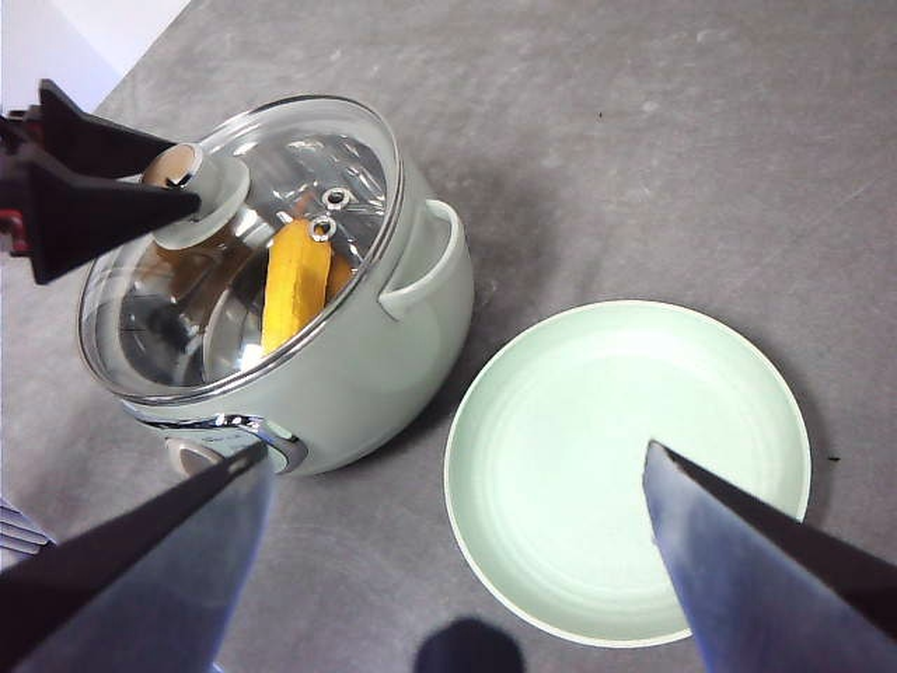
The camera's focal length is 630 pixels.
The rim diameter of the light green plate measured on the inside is 18.8 cm.
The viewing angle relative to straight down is 39°.
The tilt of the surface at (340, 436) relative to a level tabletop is 89°.
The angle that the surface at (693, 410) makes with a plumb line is 85°.
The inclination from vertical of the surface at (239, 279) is 27°.
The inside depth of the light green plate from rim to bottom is 2.1 cm.
